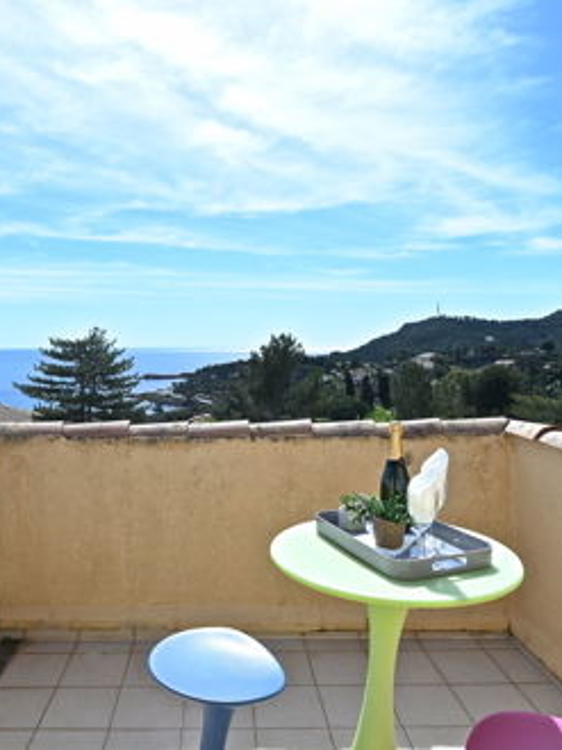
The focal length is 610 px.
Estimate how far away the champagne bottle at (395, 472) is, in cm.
219.7
